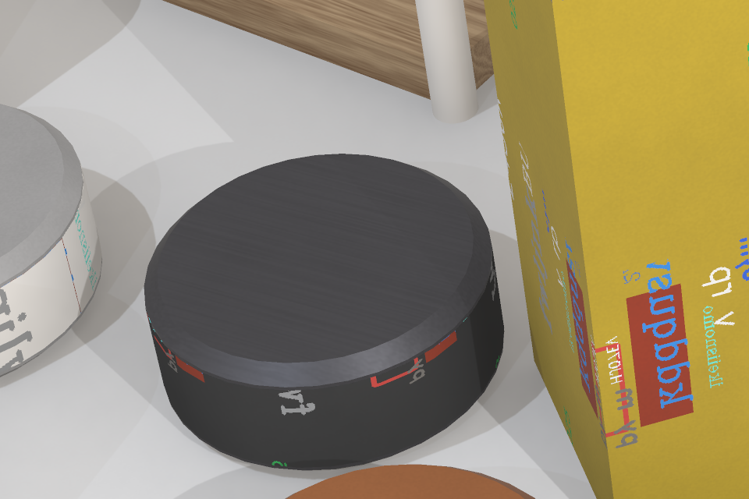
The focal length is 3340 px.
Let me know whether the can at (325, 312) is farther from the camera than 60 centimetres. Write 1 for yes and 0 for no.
1
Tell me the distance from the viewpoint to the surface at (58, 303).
83.5 centimetres.
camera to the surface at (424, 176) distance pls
82.1 centimetres.
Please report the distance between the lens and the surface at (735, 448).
75.2 centimetres.
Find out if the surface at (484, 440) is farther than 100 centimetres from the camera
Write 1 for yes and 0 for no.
0
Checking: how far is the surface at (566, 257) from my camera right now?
72.7 centimetres.
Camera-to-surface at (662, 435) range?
74.4 centimetres.
